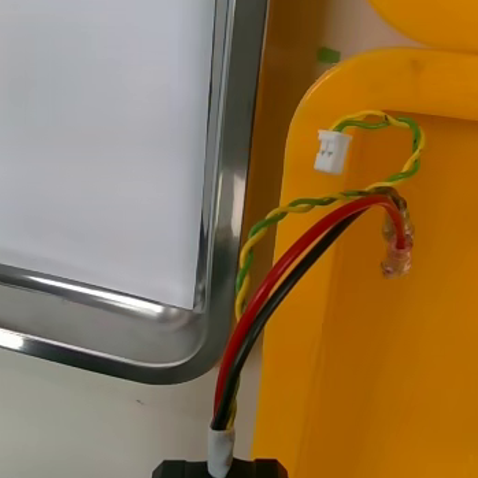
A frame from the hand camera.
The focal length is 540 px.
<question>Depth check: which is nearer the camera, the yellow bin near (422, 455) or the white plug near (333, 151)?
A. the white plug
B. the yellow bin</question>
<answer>A</answer>
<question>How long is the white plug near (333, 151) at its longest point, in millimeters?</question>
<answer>11 millimeters.</answer>
